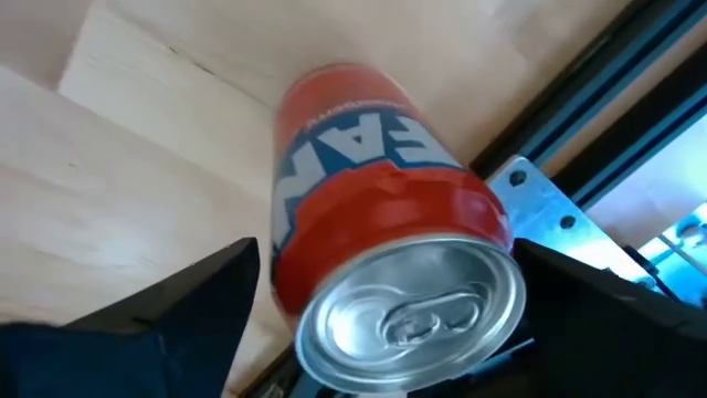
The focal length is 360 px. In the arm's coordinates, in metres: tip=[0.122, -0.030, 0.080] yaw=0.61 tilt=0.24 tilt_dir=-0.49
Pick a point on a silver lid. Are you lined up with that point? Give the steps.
Silver lid: at (413, 313)
Going straight down, the gripper lands at: (389, 261)
Gap right in the image ≈ 0.001 m
Gap up in the image ≈ 0.004 m
Image right, in the arm's axes = (cos(yaw), sin(yaw)) = (cos(0.61), sin(0.61)) = (0.820, 0.573)
Image up, in the arm's axes = (-sin(yaw), cos(yaw)) = (-0.573, 0.820)
Move = gap right × image right + gap up × image up = 0.001 × (0.820, 0.573) + 0.004 × (-0.573, 0.820) = (-0.001, 0.004) m
New position = tip + move = (0.122, -0.030) + (-0.001, 0.004) = (0.121, -0.026) m
Distance to move = √((-0.001)² + 0.004²) = 0.004 m
Lined up (within 0.02 m)? 0.004 < 0.02, so yes
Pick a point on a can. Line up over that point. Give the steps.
Can: at (399, 286)
Going straight down, the gripper lands at: (389, 261)
Gap right in the image ≈ -0.003 m
Gap up in the image ≈ 0.012 m (as if seen from straight overhead; perspective puts the point's pixel below the landing spot)
Image right, in the arm's axes = (cos(yaw), sin(yaw)) = (cos(0.61), sin(0.61)) = (0.820, 0.573)
Image up, in the arm's axes = (-sin(yaw), cos(yaw)) = (-0.573, 0.820)
Move = gap right × image right + gap up × image up = -0.003 × (0.820, 0.573) + 0.012 × (-0.573, 0.820) = (-0.009, 0.008) m
New position = tip + move = (0.122, -0.030) + (-0.009, 0.008) = (0.113, -0.022) m
Distance to move = √((-0.009)² + 0.008²) = 0.012 m
Lined up before the move (within 0.02 m)? 0.012 < 0.02, so yes
